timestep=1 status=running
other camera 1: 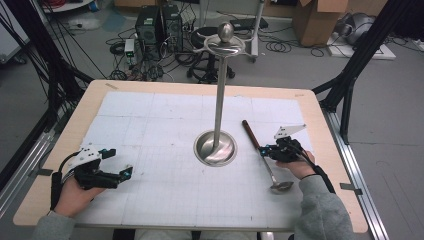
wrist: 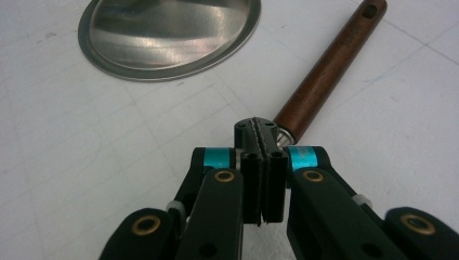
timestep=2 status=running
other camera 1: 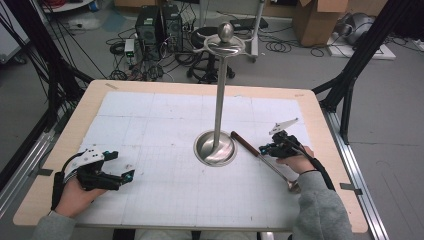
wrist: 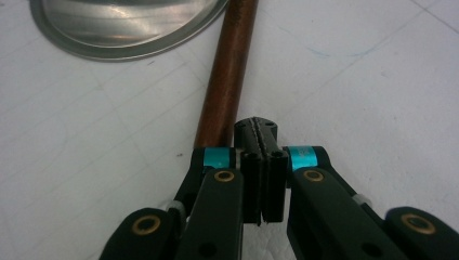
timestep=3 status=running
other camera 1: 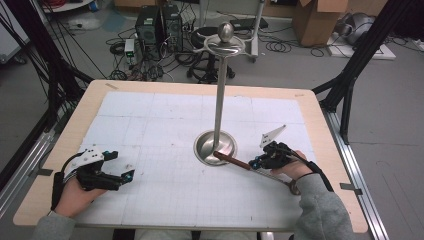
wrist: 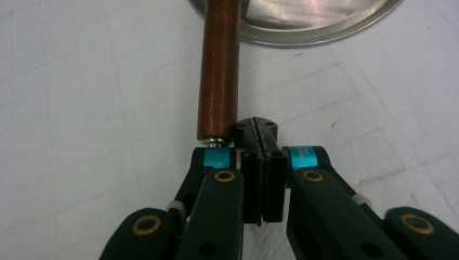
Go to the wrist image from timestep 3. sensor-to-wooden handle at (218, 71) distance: 102 mm
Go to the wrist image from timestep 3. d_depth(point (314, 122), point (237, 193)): 53 mm
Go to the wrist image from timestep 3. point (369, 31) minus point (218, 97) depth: 27 mm
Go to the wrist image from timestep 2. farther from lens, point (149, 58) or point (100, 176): point (149, 58)
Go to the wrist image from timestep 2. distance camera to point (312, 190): 62 mm
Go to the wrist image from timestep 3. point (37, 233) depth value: 121 mm
